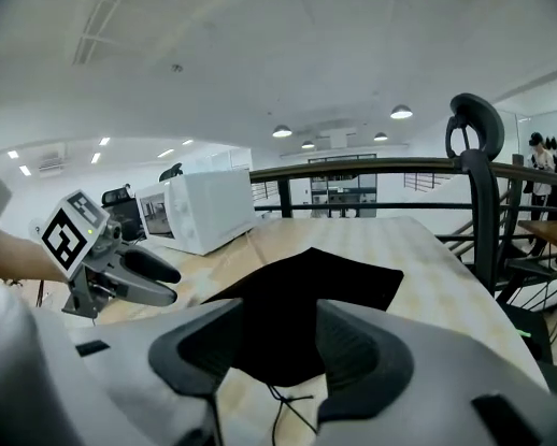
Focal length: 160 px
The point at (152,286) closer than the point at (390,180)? yes
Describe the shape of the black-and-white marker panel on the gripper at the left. Roughly square.
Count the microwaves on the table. There is one microwave on the table.
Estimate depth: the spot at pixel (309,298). around 26 cm
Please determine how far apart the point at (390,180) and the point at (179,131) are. around 734 cm
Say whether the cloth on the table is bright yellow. No, it's black.
